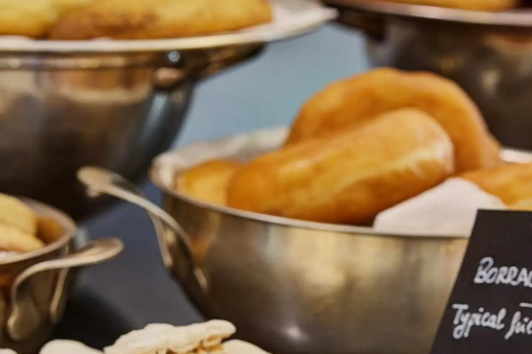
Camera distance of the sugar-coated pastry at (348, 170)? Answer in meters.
1.102
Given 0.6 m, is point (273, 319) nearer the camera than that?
Nope.
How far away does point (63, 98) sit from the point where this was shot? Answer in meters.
1.203
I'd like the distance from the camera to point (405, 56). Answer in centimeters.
147.4
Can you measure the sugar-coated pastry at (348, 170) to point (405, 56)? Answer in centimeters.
38.7
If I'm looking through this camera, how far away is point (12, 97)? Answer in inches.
47.0
